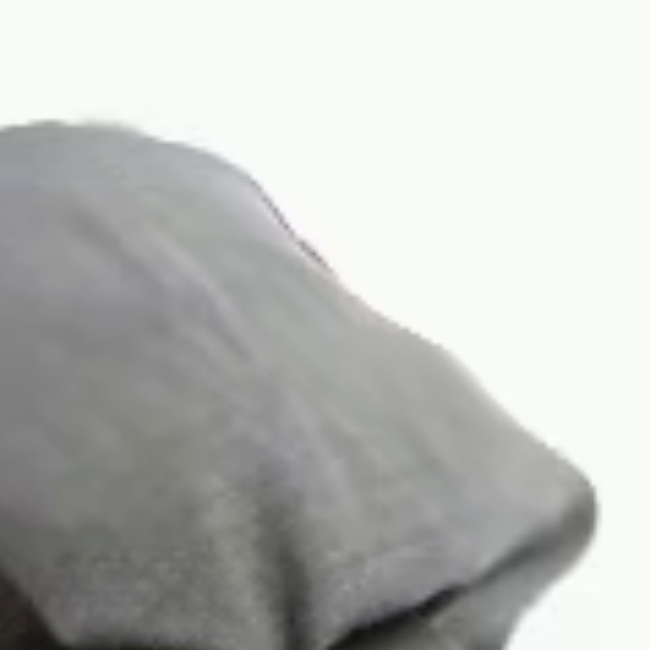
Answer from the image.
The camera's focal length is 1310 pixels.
What's the range from the camera to point (352, 90) (centimetres)? 56.2 cm.
camera to point (325, 46) distance pls
Use centimetres. 56.6 cm.
For the log: distance between point (516, 204) and point (363, 270) (centimetres)? 8.0 cm.
Work out how far point (106, 106) is from the camera's viewpoint. Use centimetres. 52.3 cm.
Tell me the distance from the viewpoint to point (363, 270). Use centimetres. 53.6 cm.
